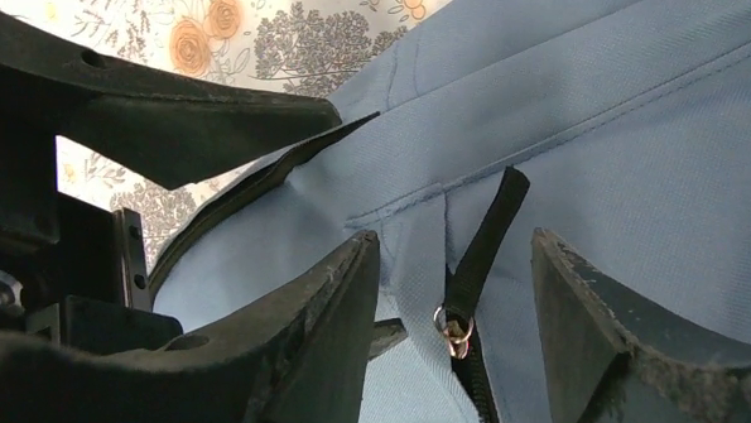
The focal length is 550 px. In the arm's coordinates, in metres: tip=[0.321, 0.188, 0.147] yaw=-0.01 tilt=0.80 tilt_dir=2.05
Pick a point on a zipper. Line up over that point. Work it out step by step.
Zipper: pixel (453, 315)
Going straight down, the gripper lands at: (487, 221)
Offset right in the picture ≈ -0.005 m
Offset up in the picture ≈ -0.025 m
Picture right, in the arm's axes = (cos(yaw), sin(yaw)) = (cos(-0.01), sin(-0.01)) = (1.000, -0.010)
Picture up, in the arm's axes = (-sin(yaw), cos(yaw)) = (0.010, 1.000)
Move = offset right · picture right + offset up · picture up = -0.005 · (1.000, -0.010) + (-0.025) · (0.010, 1.000) = (-0.005, -0.025) m
New position = tip + move = (0.321, 0.188) + (-0.005, -0.025) = (0.316, 0.163) m
Length of the move = √((-0.005)² + (-0.025)²) = 0.025 m
Already lined up (within 0.02 m)? 0.025 ≥ 0.02, so no
